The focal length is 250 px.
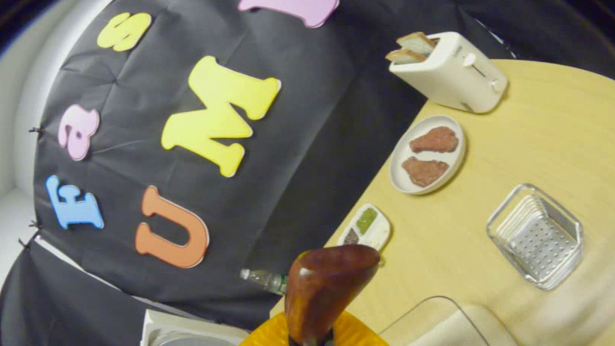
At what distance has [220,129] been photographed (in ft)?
2.330

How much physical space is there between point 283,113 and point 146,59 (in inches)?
22.45

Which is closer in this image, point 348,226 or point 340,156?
point 348,226

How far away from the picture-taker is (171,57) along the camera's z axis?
640 mm

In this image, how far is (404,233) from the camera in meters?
0.458

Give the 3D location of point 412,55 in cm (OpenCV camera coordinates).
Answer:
(19.8, -26.9, 39.1)

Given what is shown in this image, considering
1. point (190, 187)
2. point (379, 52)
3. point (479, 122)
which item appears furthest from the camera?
point (190, 187)

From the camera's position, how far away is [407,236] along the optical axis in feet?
1.464

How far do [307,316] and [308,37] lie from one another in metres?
0.775

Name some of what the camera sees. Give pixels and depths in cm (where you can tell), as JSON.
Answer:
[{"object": "wire chopstick holder", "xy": [536, 237]}, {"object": "small divided dish", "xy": [364, 225], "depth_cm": 58.7}, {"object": "dark wooden spoon", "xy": [322, 284]}, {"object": "bottle", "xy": [266, 280], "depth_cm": 58.5}, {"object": "toaster", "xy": [448, 70], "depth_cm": 33.2}]

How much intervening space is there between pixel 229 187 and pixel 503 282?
750 mm

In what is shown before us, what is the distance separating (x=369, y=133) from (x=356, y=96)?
134 millimetres

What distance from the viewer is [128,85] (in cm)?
64.5

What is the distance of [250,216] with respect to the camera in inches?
30.48

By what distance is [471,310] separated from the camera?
0.224 metres

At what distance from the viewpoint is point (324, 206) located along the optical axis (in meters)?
0.770

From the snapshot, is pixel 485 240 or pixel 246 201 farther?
pixel 246 201

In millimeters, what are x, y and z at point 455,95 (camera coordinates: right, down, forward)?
(283, -185, 390)
